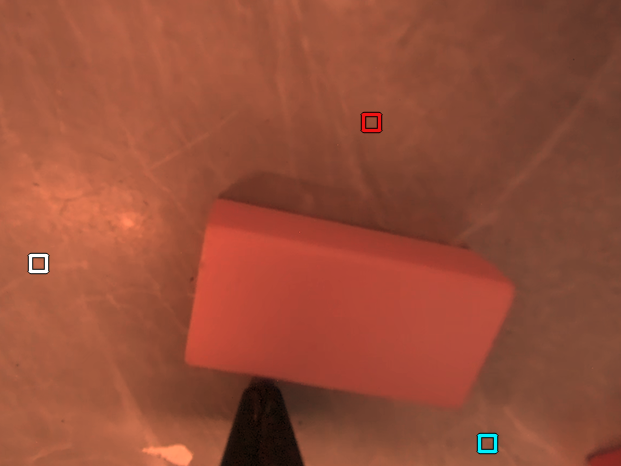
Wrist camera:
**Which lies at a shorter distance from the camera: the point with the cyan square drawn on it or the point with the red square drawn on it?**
point with the red square drawn on it

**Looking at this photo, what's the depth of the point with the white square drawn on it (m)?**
0.076

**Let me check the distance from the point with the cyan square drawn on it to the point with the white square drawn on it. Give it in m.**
0.126

